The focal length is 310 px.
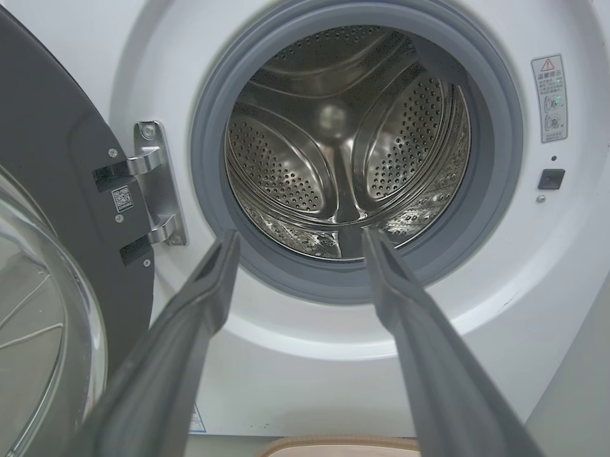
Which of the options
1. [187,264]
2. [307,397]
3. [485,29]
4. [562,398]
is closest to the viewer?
[485,29]

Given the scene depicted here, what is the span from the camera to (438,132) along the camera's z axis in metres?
0.693

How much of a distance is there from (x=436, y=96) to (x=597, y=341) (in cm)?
68.7

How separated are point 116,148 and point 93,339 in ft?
0.526

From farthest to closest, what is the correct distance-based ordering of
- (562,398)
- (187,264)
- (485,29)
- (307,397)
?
(562,398) > (307,397) > (187,264) > (485,29)

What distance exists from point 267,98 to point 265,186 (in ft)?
0.661

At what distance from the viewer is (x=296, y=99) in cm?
65.0

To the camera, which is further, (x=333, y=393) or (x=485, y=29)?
(x=333, y=393)

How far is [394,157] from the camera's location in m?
0.714

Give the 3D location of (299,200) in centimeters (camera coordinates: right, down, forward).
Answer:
(-1.5, -6.7, 77.5)

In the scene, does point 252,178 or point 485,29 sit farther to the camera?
point 252,178

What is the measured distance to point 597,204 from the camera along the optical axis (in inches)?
12.40

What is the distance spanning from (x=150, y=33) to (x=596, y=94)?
408mm

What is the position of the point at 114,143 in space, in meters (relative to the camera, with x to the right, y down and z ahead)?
(-0.162, -0.072, 0.264)

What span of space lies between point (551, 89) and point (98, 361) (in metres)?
0.425

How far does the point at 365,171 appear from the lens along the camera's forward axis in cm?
73.2

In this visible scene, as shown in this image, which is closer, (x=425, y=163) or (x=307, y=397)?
(x=307, y=397)

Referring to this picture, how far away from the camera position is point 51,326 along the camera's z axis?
0.786 feet

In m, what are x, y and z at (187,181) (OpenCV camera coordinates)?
(-0.129, -0.051, 0.343)

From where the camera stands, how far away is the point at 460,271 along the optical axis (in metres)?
0.388

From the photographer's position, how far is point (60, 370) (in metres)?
0.236

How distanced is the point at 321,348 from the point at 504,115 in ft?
1.177

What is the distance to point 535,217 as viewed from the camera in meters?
0.348
